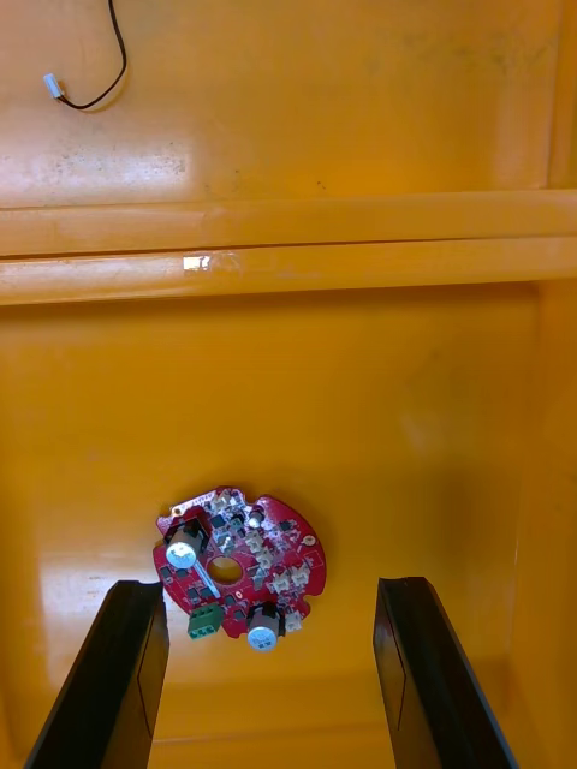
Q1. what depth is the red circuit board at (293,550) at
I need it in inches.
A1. 9.5

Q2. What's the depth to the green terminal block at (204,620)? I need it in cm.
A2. 24.9

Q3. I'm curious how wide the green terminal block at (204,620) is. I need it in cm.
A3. 1.9

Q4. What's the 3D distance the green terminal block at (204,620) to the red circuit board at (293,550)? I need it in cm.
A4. 6.2

